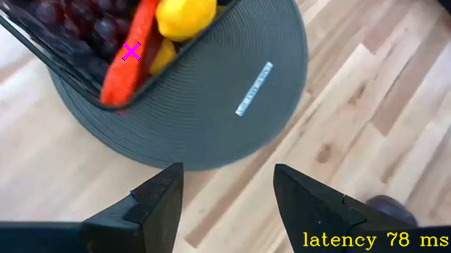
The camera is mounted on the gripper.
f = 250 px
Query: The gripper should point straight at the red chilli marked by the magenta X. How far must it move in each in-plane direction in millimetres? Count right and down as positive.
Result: [-85, -50]
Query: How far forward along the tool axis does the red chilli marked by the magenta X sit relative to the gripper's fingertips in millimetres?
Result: 142
